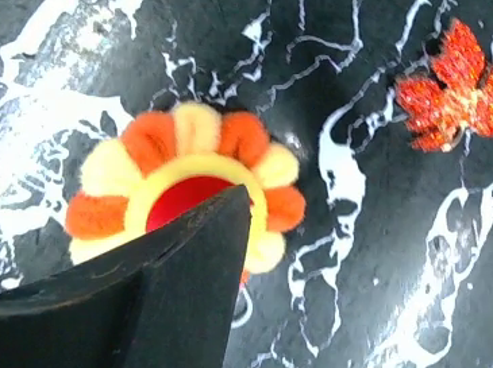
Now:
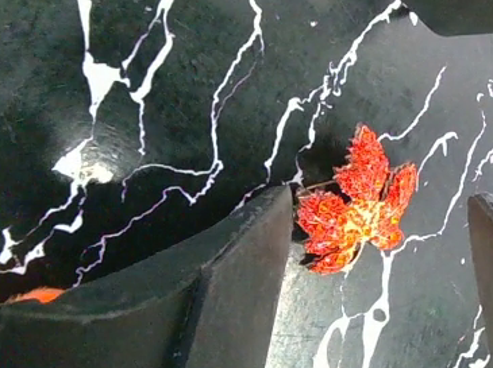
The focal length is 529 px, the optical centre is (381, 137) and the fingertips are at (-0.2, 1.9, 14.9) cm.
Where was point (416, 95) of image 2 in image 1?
out of view
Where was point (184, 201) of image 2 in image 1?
[332, 69]
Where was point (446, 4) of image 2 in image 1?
out of view
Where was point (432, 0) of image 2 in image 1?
out of view
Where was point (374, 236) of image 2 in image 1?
[474, 122]
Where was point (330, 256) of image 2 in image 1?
[429, 135]
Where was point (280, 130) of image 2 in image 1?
[410, 19]
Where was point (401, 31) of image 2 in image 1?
out of view
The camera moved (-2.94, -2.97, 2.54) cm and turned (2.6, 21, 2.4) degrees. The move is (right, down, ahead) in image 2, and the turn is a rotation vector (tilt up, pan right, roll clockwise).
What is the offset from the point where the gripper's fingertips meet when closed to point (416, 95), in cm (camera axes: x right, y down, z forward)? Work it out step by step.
In image 1: out of view, so can't triangulate
Estimated depth ≈ 18.4 cm
Right of the camera = (x - centre x) * depth / focal length = (416 - 381) * 18.4 / 529 = 1.2 cm
Down from the camera = (y - centre y) * depth / focal length = (95 - 137) * 18.4 / 529 = -1.5 cm
Offset = (right, down, depth) - fingertips = (1.2, -1.5, 18.4) - (-0.2, 1.9, 14.9) = (1.4, -3.4, 3.5) cm
Between the fingers? no
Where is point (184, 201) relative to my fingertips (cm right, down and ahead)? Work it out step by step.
In image 1: (332, 69)
Lens distortion: small
With the camera's turn undone = (332, 69) rotated by (-2.6, -21, -2.4) degrees = (118, 94)
Parallax in y = 94 - 201 = -107 px
Pixels from centre = 94 - 137 = -43 px
Depth = (focal length * move down - pixels from centre * move ahead) / parallax = (529 * (-2.97) - (-43) * 2.54) / (-107) = (-1571.13 - (-109.22)) / (-107) = -1461.91 / (-107) = 13.7 cm
Right of the camera = (x - centre x) * depth / focal length = (184 - 381) * 13.7 / 529 = -5.1 cm
Down from the camera = (y - centre y) * depth / focal length = (201 - 137) * 13.7 / 529 = 1.7 cm
Offset = (right, down, depth) - fingertips = (-5.1, 1.7, 13.7) - (-0.2, 1.9, 14.9) = (-4.9, -0.2, -1.2) cm
Between the fingers? maybe
